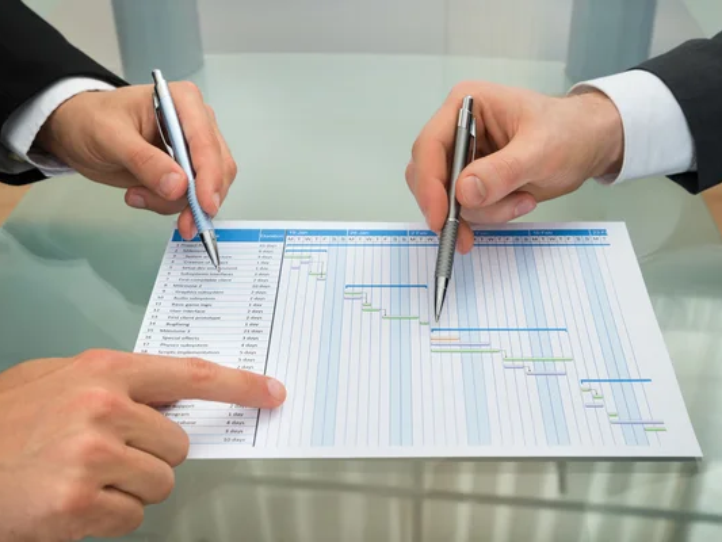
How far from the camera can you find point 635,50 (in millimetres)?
968

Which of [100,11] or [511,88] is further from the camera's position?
[100,11]

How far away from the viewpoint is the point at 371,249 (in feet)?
2.25

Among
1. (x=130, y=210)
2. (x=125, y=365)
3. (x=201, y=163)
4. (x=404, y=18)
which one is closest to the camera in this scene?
(x=125, y=365)

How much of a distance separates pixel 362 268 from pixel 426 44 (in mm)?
435

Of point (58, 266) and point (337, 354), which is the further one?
point (58, 266)

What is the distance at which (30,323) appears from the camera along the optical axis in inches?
27.0

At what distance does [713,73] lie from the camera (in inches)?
27.8

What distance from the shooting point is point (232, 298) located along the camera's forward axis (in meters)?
0.64

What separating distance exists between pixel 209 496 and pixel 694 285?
1.48 feet

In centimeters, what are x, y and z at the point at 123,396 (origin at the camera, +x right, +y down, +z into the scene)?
(-15, 8, 51)

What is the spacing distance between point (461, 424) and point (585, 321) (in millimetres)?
143

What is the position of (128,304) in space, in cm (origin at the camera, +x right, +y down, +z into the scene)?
(-20, 3, 68)

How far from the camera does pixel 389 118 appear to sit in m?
0.88

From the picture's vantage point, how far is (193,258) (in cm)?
68

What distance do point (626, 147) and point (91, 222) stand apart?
1.68ft

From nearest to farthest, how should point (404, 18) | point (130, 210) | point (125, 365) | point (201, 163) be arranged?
point (125, 365), point (201, 163), point (130, 210), point (404, 18)

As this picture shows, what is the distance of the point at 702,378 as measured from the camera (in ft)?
2.02

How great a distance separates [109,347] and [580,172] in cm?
42

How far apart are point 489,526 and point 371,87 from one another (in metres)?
0.56

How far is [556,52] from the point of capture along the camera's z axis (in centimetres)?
96

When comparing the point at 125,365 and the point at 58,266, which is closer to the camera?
the point at 125,365

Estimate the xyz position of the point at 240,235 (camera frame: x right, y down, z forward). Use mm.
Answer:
(-106, -32, 699)
